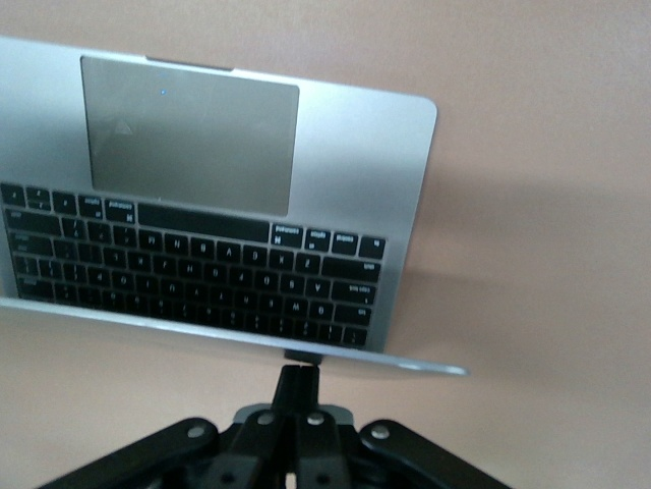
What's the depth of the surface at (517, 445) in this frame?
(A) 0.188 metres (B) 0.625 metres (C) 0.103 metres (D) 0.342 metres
D
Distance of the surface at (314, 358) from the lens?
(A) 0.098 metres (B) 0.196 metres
B
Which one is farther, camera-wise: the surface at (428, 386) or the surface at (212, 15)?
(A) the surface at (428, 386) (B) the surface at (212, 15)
A
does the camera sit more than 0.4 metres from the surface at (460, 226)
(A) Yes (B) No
B
